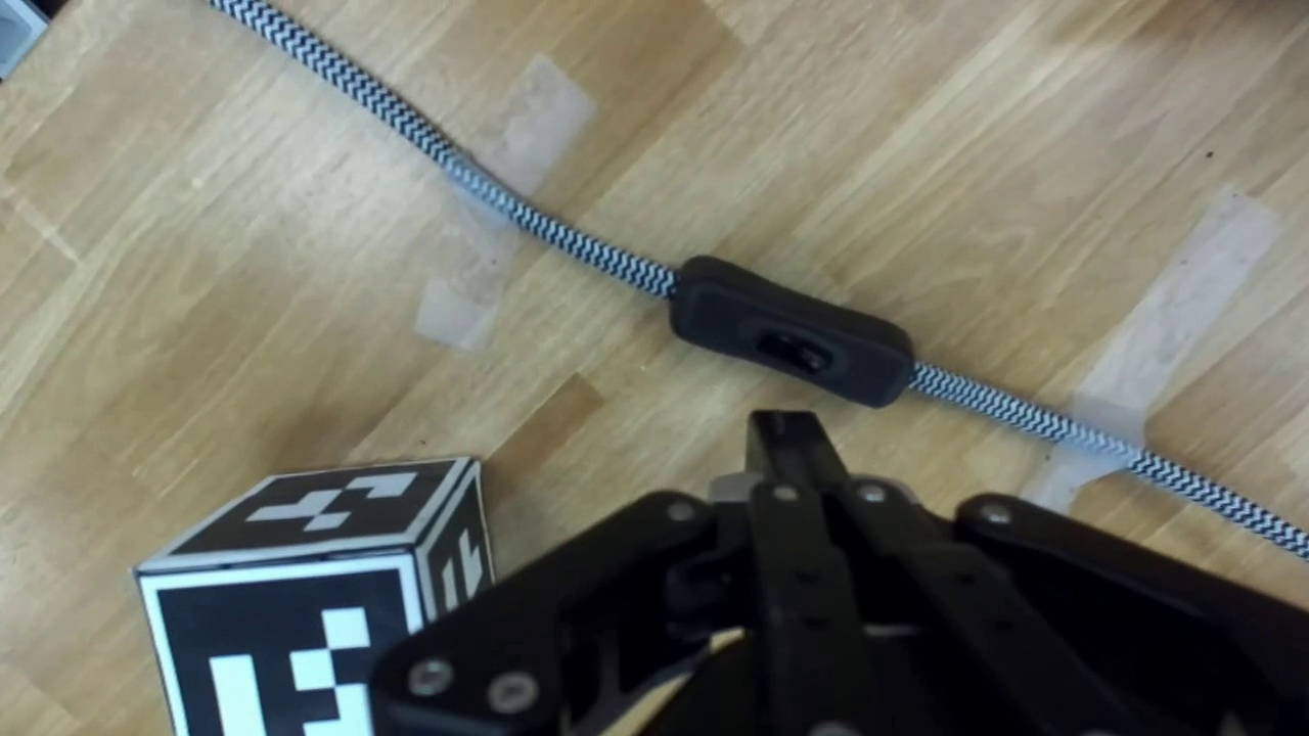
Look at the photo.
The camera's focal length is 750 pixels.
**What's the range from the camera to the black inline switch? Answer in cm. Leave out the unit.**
17.0

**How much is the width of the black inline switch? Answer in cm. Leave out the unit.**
1.9

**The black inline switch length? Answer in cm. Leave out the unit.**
5.7

